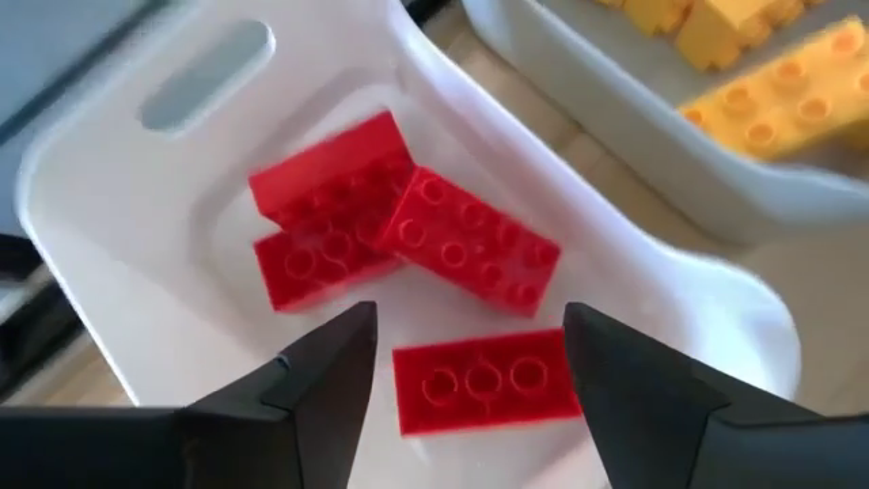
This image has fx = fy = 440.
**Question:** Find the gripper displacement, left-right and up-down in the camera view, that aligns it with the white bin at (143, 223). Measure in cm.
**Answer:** 13.2 centimetres left, 0.4 centimetres up

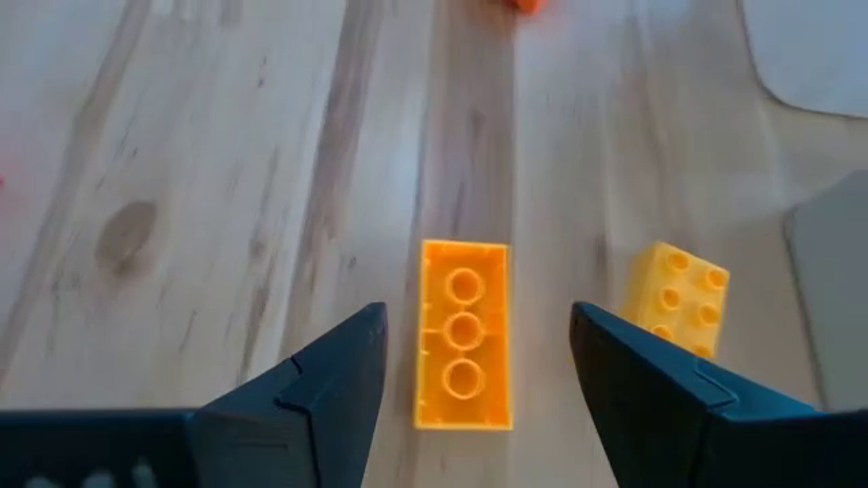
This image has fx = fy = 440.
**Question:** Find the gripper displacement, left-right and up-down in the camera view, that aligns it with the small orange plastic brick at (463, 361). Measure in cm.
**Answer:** 0.4 centimetres left, 3.3 centimetres down

